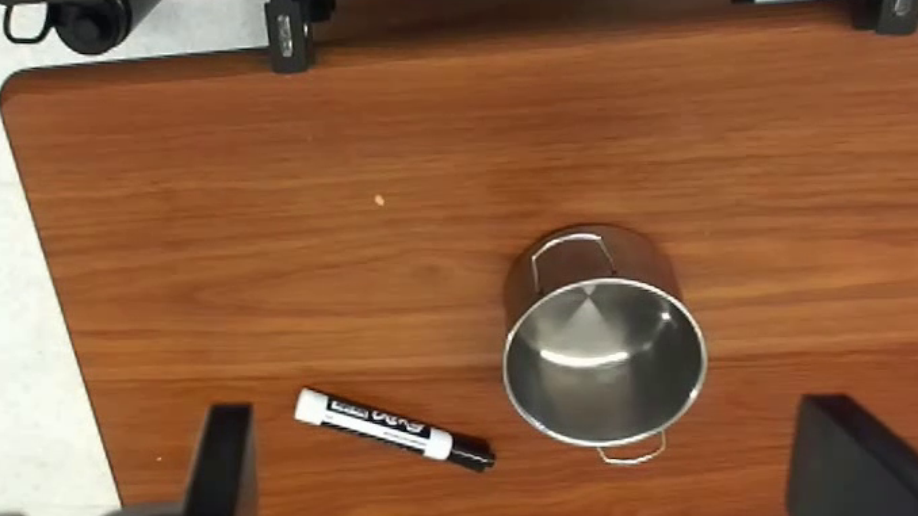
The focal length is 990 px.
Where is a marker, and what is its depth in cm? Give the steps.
Pixel: (322, 411)
Opposite edges: (297, 403), (494, 459)
Apparent size = √((494 − 297)² + (459 − 403)²) = 205 px
True size ≈ 12.1 cm
Depth = focal length × true size / apparent size = 990 × 12.1 / 205 = 58.4 cm
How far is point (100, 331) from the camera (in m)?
0.580
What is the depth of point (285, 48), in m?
0.460
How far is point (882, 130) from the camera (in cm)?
47.4
